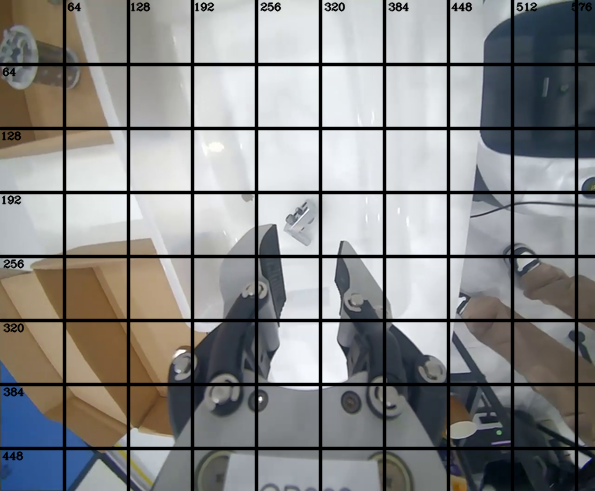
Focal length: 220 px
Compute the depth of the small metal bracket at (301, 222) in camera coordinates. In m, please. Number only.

0.242

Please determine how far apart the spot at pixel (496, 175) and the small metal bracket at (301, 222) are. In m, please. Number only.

0.527

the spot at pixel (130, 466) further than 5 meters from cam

No

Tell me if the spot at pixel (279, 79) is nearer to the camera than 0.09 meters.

No

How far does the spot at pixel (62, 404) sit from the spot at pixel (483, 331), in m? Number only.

1.212

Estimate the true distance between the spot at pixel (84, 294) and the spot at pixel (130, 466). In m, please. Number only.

3.020

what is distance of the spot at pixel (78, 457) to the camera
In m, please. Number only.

1.530

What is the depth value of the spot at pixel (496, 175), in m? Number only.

0.480

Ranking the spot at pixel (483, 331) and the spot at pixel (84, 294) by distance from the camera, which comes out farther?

spot at pixel (483, 331)

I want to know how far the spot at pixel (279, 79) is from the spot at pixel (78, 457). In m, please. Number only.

2.850

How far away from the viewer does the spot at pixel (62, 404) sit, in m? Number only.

0.388

